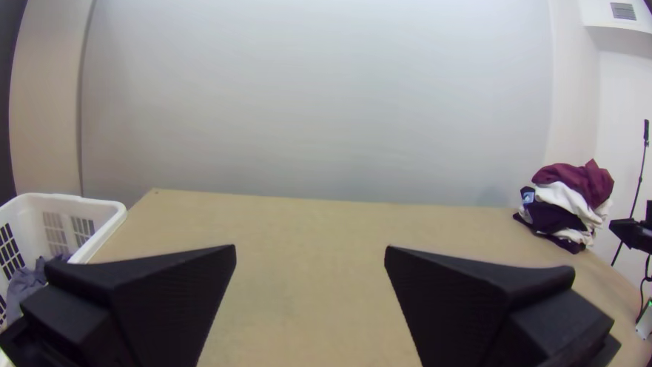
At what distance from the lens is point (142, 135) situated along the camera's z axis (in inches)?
22.26

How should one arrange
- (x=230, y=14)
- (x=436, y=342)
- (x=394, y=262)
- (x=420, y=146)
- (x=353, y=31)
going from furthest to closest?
(x=420, y=146), (x=353, y=31), (x=230, y=14), (x=394, y=262), (x=436, y=342)

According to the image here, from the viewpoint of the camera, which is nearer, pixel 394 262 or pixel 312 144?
pixel 394 262

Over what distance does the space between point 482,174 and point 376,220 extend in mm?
628

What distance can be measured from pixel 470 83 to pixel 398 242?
639 mm

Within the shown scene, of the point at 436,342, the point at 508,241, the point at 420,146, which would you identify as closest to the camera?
the point at 436,342

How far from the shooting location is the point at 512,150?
2.734ft

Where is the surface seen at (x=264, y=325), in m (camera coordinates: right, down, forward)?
(-0.054, 0.129, 0.202)

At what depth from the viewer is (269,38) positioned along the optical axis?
56.1 cm

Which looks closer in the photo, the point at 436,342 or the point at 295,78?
the point at 436,342

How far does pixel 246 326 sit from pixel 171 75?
63.0 centimetres

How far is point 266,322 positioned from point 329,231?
0.672ft

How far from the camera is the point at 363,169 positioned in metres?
0.728

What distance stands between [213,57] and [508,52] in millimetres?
1005

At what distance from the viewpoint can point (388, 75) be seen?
65.2 cm

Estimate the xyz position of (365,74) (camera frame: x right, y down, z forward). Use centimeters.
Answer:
(10.9, -29.4, 64.0)

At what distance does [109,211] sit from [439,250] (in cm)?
54.7

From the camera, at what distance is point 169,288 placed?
5.4 cm

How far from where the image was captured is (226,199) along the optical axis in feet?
1.423

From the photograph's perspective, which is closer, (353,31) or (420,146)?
(353,31)

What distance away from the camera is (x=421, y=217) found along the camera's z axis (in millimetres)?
509

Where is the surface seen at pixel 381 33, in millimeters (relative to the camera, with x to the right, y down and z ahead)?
(159, -412, 607)

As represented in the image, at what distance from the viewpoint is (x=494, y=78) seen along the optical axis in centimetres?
71.1
